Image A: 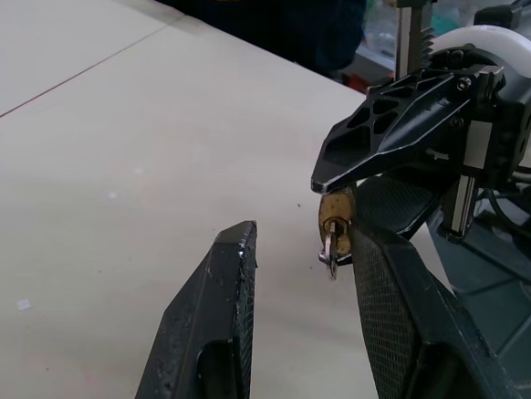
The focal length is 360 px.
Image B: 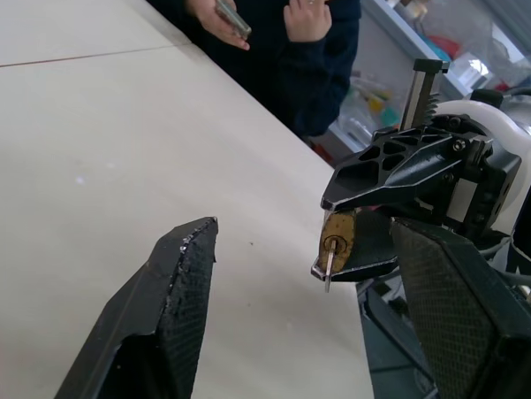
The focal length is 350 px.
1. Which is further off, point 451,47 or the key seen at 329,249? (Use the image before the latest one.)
Point 451,47
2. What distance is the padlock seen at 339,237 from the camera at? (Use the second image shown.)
110 mm
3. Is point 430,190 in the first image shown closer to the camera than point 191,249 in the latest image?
No
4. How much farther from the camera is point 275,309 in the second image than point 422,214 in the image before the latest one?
127 mm
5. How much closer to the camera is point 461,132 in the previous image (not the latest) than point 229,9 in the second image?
423 mm
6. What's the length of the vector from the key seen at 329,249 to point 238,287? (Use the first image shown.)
41 mm
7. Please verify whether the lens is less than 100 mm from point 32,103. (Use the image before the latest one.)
No
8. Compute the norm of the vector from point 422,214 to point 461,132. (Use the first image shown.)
33 mm
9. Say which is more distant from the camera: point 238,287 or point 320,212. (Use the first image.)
Point 320,212
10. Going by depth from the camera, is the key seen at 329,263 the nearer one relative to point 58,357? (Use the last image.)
Yes
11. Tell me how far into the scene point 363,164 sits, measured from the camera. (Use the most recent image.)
113 mm
